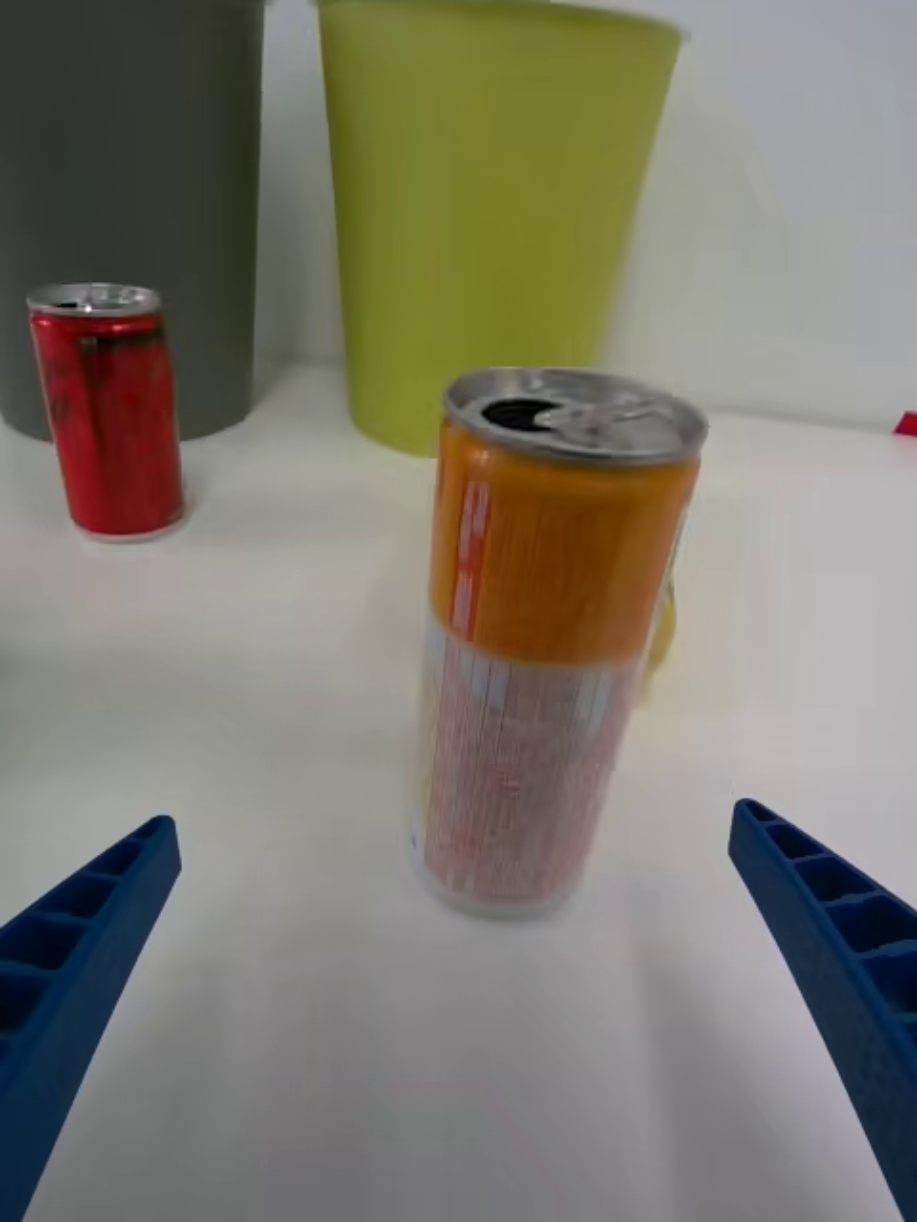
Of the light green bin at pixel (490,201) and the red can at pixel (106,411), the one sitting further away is the light green bin.
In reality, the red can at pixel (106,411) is 53 mm wide.
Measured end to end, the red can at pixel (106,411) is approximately 111 mm.
